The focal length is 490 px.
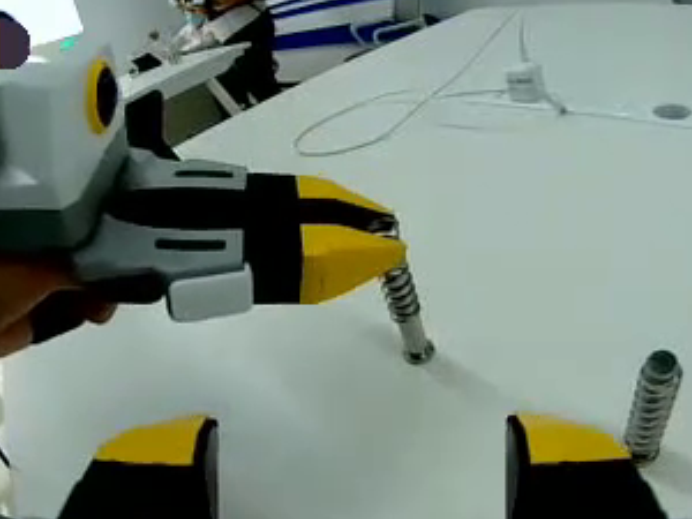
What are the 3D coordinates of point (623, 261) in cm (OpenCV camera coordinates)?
(16.1, 0.6, 25.1)

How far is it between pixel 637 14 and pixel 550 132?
55.2 centimetres

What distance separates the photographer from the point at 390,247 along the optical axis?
197 mm

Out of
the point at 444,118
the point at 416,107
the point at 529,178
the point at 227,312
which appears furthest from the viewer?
the point at 416,107

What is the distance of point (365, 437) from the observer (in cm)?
21.9

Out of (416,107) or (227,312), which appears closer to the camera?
(227,312)

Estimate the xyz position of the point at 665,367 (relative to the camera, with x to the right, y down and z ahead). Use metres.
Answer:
(0.101, 0.038, 0.129)

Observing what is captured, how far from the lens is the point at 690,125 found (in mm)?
340

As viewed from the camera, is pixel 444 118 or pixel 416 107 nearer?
pixel 444 118

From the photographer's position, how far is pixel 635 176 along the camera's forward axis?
31.4 centimetres

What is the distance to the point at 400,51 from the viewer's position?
89.6 centimetres

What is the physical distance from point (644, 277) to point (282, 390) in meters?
0.210

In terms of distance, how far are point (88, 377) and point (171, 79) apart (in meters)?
2.009

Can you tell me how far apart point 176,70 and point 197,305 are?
2331 mm

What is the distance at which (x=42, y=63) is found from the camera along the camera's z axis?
0.420 ft

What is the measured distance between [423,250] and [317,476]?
0.573ft

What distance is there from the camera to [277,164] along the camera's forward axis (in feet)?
1.815

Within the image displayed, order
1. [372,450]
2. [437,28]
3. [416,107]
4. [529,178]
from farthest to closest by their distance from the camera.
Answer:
[437,28] → [416,107] → [529,178] → [372,450]

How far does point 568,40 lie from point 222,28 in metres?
2.104

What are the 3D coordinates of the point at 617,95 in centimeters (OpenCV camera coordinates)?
(28.9, -16.7, 43.7)

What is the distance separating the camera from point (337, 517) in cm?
18.6

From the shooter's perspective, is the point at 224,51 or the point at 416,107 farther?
the point at 224,51

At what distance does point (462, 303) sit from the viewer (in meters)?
0.274
